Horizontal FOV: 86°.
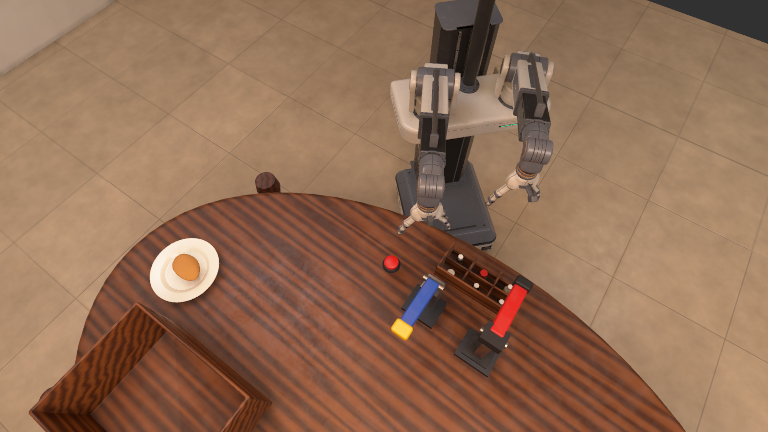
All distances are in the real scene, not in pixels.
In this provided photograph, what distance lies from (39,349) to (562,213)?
3.098 m

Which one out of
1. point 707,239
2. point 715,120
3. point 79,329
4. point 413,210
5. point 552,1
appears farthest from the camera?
point 552,1

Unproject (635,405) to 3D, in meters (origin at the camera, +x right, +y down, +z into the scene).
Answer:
(0.828, 0.624, 1.368)

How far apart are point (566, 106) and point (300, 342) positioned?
2555mm

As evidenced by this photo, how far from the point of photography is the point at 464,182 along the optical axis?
7.890 feet

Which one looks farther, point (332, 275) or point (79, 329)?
point (79, 329)

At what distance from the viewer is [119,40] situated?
339.2 cm

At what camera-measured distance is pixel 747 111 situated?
9.747 feet

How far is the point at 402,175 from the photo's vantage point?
2468 mm

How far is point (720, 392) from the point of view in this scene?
2.116m

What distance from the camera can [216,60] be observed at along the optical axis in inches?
128.80

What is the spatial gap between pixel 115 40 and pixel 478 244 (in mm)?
3330

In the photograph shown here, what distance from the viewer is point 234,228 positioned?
1.688 meters

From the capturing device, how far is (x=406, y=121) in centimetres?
157.1

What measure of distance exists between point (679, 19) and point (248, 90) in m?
3.541

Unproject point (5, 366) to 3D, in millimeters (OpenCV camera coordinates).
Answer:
(-2018, 802, 2214)

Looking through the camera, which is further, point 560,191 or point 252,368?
point 560,191

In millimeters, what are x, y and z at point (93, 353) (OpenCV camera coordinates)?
(-860, 407, 1230)

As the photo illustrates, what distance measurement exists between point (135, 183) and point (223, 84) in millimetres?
979

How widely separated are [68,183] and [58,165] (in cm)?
18.8

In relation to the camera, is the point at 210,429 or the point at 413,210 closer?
the point at 413,210

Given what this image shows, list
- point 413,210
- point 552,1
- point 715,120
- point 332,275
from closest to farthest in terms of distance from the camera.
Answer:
point 413,210, point 332,275, point 715,120, point 552,1

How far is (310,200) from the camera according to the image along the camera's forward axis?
1745mm
